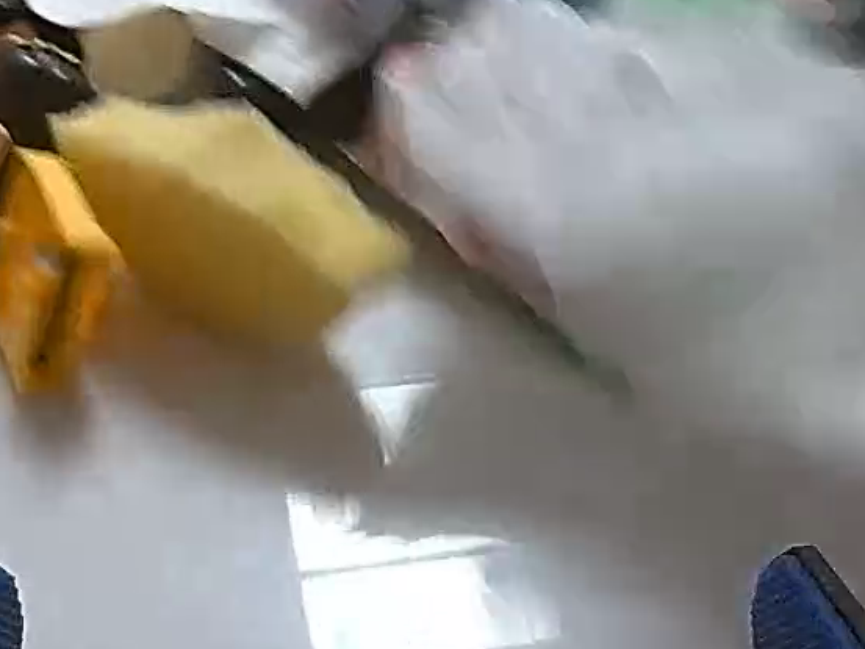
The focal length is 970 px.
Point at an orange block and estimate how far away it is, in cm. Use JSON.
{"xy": [41, 277], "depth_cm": 18.8}
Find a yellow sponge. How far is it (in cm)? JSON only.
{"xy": [213, 215], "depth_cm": 19.1}
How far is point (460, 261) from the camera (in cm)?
23.4
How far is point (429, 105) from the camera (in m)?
0.23
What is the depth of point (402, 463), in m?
0.19
